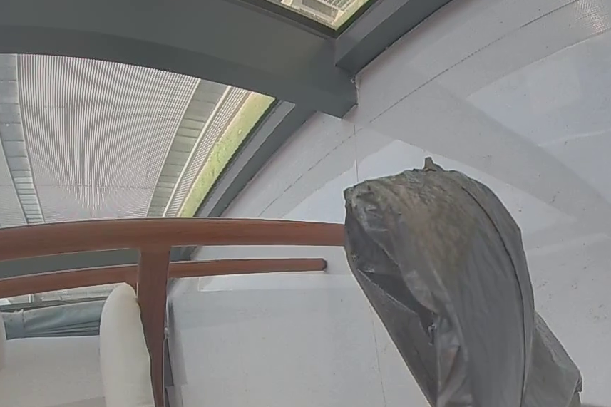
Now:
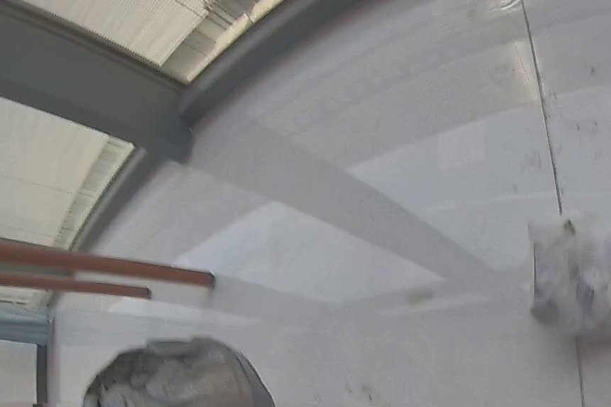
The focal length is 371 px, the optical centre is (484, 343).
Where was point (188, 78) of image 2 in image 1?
[336, 23]
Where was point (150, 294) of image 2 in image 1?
[326, 266]
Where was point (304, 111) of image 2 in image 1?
[550, 43]
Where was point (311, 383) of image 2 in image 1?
out of view
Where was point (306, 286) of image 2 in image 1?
out of view
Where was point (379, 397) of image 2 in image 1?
out of view
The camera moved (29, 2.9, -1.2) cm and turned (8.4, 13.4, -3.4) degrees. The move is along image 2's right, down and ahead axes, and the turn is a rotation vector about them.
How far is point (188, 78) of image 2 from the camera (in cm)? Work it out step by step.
In image 1: (336, 23)
Lens distortion: too large to triangulate
Estimated depth ~ 58.8 cm
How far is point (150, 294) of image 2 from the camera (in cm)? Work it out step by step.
In image 1: (326, 266)
Lens distortion: too large to triangulate
Estimated depth ~ 67.7 cm
